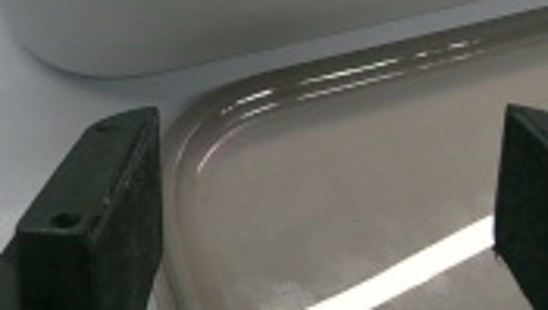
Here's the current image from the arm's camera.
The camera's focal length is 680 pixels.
Find the distance between the metal tray near (540, 57) and the camera.
[A] 189 mm
[B] 50 mm
[C] 97 mm
[D] 26 mm
Answer:
A
Find the distance between point (508, 299) and the camera.
[A] 149 mm
[B] 212 mm
Answer:
A
Find the distance between point (518, 4) and the camera.
[A] 197 mm
[B] 137 mm
[C] 281 mm
[D] 96 mm
Answer:
A
Find the distance between point (76, 267) and the camera.
[A] 132 mm
[B] 68 mm
[C] 18 mm
[D] 35 mm
Answer:
B
Find the distance between point (280, 258) and the camera.
[A] 74 mm
[B] 293 mm
[C] 148 mm
Answer:
C
Find the distance between point (527, 248) and the camera.
[A] 94 mm
[B] 183 mm
Answer:
A
From point (527, 248), how far is the metal tray near (540, 57)?
[A] 110 mm
[B] 53 mm
Answer:
A
